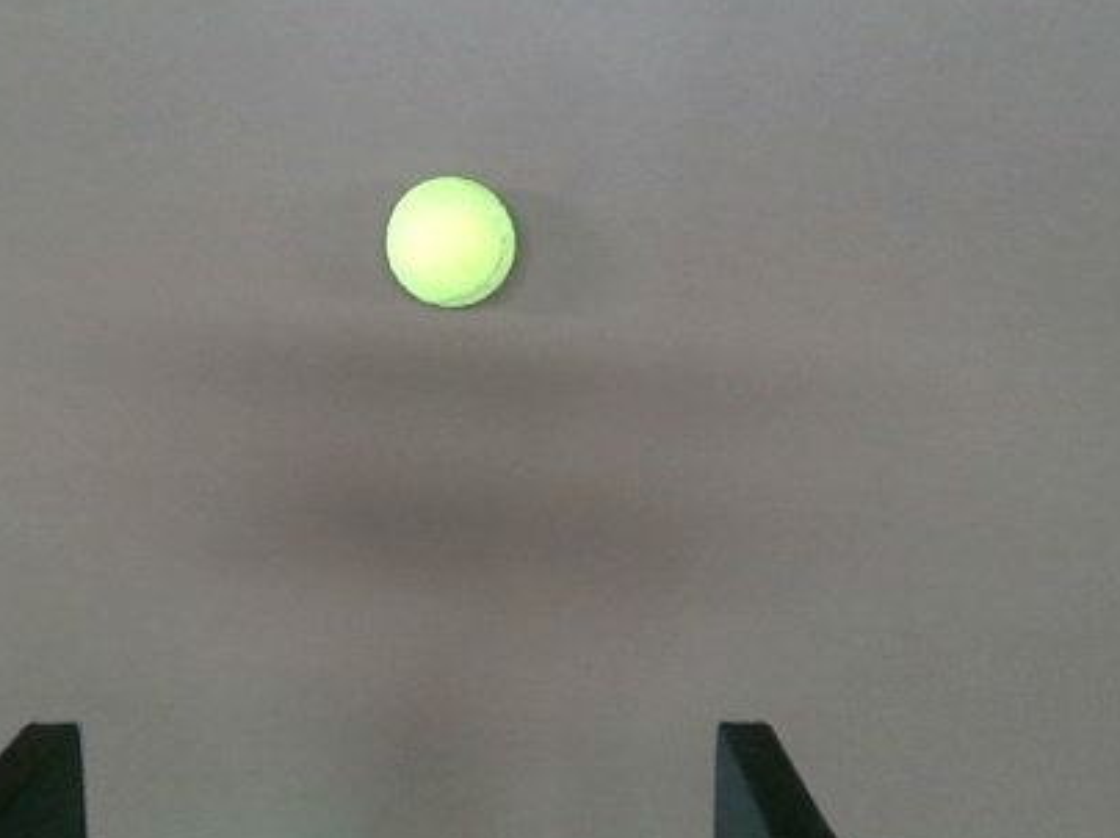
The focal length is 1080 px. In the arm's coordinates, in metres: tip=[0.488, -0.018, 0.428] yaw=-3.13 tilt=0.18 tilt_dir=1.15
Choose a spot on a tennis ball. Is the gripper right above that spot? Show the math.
Tennis ball: at (454, 244)
Going straight down, the gripper lands at: (508, 263)
Offset right in the image ≈ -0.026 m
Offset up in the image ≈ 0.012 m
Image right, in the arm's axes = (cos(yaw), sin(yaw)) = (cos(-3.13), sin(-3.13)) = (-1.000, -0.012)
Image up, in the arm's axes = (-sin(yaw), cos(yaw)) = (0.012, -1.000)
Move = offset right · image right + offset up · image up = -0.026 · (-1.000, -0.012) + 0.012 · (0.012, -1.000) = (0.026, -0.012) m
New position = tip + move = (0.488, -0.018) + (0.026, -0.012) = (0.514, -0.030) m
Length of the move = √(0.026² + (-0.012)²) = 0.029 m
Lined up (within 0.02 m)? 0.029 ≥ 0.02, so no
